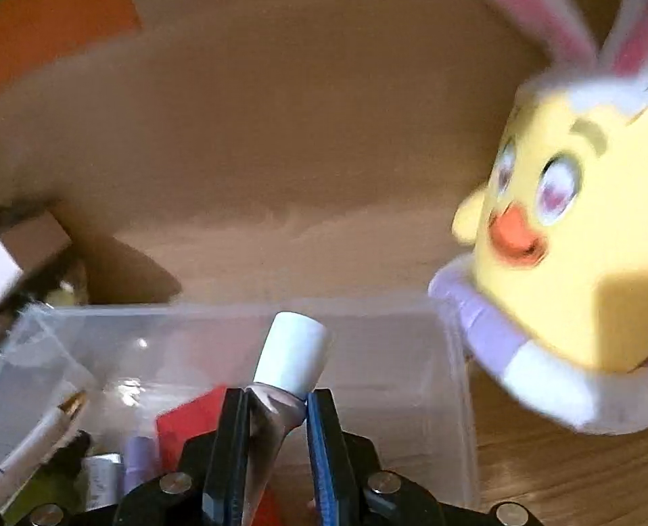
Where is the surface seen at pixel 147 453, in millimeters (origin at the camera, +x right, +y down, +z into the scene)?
(-96, 105, 199)

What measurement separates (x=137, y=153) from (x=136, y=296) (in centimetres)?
13.4

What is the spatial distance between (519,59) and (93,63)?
0.267 metres

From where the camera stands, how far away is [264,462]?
0.100 meters

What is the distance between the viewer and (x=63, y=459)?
0.188 metres

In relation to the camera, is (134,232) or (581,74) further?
(134,232)

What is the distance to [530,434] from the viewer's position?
207 mm

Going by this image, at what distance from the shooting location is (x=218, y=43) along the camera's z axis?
21.9 centimetres

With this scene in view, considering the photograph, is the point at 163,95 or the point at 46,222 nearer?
the point at 163,95

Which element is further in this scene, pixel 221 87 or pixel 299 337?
pixel 221 87

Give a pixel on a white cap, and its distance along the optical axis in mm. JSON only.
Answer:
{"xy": [291, 356], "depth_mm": 122}

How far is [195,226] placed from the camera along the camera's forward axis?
0.299 m

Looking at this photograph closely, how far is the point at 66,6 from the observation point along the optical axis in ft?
0.615

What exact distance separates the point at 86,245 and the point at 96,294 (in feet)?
0.174

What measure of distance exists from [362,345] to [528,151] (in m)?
0.134

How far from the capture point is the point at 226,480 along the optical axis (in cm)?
7.2

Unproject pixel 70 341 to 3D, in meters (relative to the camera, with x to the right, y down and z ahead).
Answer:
(-0.168, 0.050, 0.237)

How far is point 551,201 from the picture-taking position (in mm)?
163
